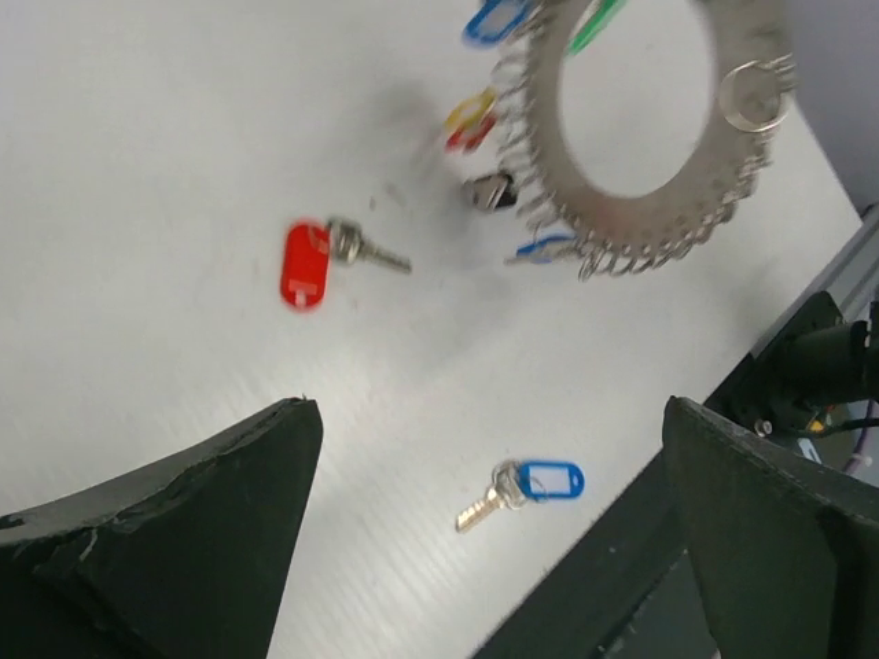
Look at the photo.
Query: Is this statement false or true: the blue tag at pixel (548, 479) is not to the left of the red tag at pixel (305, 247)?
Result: true
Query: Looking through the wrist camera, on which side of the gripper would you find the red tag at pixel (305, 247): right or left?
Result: left
